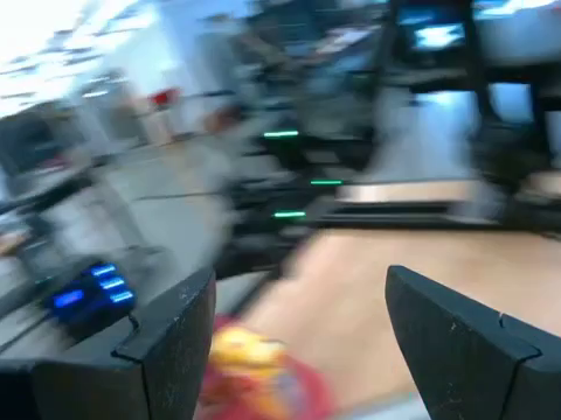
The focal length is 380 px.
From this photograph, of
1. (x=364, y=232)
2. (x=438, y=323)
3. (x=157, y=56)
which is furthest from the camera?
(x=157, y=56)

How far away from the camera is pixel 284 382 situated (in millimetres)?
390

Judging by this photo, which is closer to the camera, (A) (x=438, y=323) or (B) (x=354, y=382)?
(A) (x=438, y=323)

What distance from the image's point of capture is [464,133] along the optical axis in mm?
561

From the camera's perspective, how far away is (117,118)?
4262 millimetres

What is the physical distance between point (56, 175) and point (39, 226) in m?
0.417

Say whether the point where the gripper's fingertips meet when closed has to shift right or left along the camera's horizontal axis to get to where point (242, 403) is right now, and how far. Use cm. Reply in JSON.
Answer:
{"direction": "left", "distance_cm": 4.7}

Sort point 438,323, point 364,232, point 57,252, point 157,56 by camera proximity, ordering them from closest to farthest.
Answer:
point 438,323, point 364,232, point 57,252, point 157,56

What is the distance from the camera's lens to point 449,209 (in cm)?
70.1

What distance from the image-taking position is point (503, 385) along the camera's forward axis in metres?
0.063

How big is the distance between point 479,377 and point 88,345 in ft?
0.224

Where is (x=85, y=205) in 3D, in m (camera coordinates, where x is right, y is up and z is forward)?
(-1.811, 0.038, 3.421)

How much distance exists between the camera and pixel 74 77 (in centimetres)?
404.5

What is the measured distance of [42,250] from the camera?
2.699 metres

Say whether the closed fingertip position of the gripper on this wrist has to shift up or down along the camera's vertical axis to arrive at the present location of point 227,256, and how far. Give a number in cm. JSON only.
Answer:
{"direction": "down", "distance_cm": 3.5}

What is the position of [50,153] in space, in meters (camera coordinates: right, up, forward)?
(-1.786, 0.440, 2.843)

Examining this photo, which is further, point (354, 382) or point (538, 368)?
point (354, 382)

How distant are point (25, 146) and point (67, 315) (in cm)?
130.9

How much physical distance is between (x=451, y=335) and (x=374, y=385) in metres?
0.430

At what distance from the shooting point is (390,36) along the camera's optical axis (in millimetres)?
437

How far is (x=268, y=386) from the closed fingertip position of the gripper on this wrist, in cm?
31.4

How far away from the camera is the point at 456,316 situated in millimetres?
75

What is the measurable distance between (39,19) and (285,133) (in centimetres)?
465.2

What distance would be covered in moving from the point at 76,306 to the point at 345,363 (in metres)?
2.405

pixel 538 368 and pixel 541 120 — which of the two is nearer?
pixel 538 368

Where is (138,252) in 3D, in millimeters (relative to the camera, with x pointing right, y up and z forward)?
(-1270, -381, 3311)

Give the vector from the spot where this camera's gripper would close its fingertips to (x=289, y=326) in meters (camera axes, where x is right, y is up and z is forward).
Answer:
(0.008, -0.167, 0.498)
